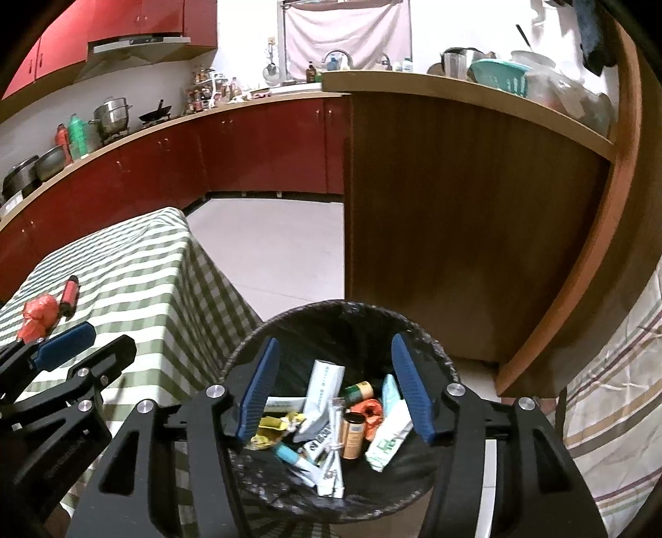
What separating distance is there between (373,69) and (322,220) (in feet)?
4.360

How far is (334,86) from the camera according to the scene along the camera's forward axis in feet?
1.074

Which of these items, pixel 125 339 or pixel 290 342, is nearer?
pixel 125 339

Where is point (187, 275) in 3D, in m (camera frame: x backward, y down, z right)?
(-0.272, -0.004, -0.180)

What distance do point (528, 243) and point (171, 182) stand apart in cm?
197.5

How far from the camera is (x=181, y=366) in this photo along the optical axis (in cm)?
18.1

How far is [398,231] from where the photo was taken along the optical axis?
50.0cm

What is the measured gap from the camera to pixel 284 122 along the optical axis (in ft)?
4.552

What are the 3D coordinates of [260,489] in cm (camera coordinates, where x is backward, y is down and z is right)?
(-13.3, 15.6, -5.5)

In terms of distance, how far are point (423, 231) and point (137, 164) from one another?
167.5cm

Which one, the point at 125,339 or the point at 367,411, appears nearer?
the point at 125,339

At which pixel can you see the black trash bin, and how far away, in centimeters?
[257, 331], 25.1 centimeters

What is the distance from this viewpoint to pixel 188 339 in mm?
218

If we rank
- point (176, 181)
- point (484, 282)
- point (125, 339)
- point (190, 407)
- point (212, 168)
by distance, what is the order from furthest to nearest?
1. point (212, 168)
2. point (176, 181)
3. point (484, 282)
4. point (125, 339)
5. point (190, 407)

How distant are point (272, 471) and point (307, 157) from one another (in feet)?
5.482

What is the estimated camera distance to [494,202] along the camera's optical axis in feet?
1.281

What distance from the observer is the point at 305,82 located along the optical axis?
165.3 cm

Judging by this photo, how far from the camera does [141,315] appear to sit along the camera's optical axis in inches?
7.23
